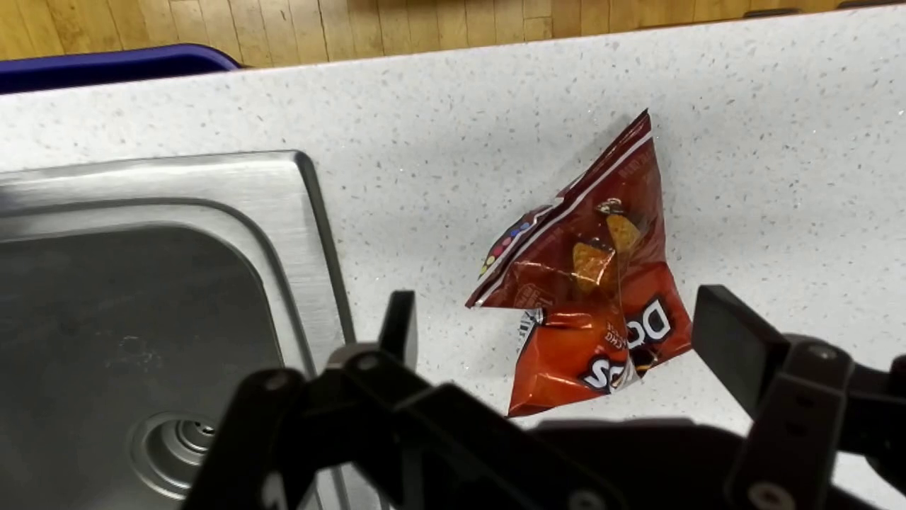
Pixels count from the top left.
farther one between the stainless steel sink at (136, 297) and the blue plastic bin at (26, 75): blue plastic bin
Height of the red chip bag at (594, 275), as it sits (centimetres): 7.0
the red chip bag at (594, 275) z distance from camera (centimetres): 25.1
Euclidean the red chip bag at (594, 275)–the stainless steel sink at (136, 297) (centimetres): 38.7
